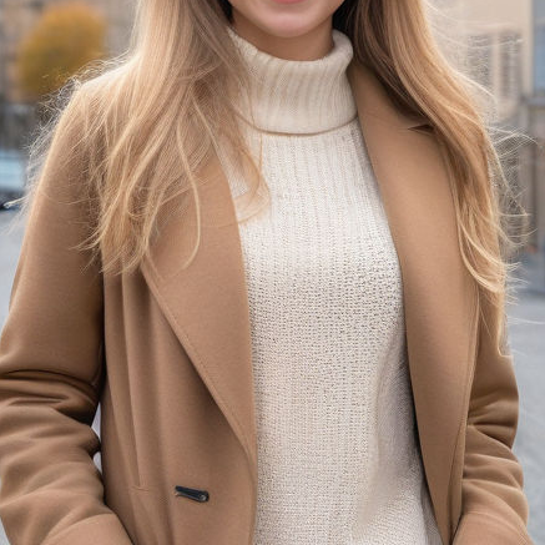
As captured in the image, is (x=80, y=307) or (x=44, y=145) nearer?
(x=80, y=307)

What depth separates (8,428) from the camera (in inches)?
110

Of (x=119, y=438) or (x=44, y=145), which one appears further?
(x=44, y=145)

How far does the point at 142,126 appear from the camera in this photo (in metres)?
2.80

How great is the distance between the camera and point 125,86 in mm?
2890

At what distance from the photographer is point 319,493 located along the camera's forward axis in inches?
107

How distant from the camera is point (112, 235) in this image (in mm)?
2715

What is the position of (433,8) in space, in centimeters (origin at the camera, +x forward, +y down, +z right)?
(321, -40, 24)

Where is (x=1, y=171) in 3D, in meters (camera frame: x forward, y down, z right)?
(75.64, -3.60, -9.65)

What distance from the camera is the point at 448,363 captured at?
278 centimetres

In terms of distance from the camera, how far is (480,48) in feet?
10.9

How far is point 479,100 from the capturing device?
3079 mm

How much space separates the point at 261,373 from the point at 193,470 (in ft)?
0.51

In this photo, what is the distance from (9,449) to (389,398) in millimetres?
502

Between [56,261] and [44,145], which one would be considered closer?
[56,261]

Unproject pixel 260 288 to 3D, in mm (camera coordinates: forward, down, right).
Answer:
(2733, 21, -16)

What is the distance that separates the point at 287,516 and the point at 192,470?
0.48 feet

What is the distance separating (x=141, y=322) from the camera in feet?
8.91

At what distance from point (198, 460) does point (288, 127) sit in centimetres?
54

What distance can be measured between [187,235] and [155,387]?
0.67ft

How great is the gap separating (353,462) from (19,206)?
0.82m
